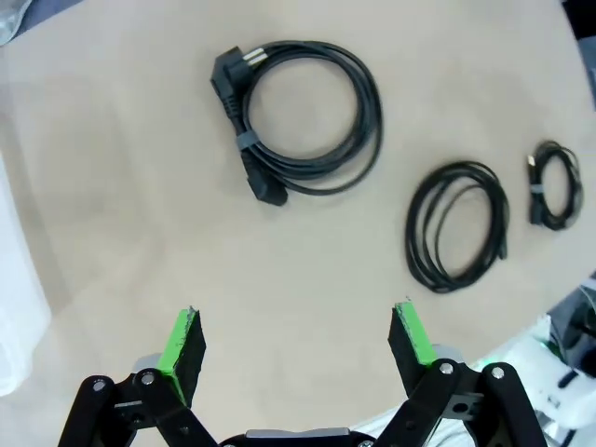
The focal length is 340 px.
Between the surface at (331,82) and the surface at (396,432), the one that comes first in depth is the surface at (396,432).
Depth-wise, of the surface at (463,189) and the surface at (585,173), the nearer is the surface at (463,189).
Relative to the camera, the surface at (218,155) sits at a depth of 313 mm.
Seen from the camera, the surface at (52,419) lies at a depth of 310 mm.
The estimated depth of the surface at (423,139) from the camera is 356 mm.
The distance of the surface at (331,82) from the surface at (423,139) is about 122 mm.
